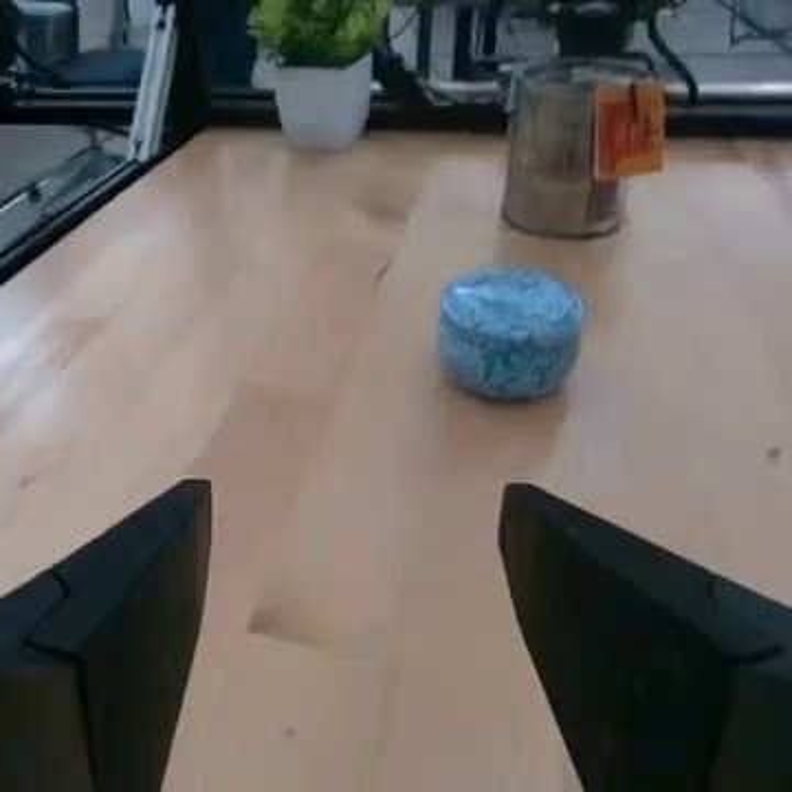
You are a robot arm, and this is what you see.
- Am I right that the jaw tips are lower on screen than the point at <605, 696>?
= nope
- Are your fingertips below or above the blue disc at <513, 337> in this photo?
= below
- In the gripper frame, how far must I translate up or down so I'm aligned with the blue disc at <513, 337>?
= down: 0.024 m
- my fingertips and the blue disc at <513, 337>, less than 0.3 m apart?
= yep
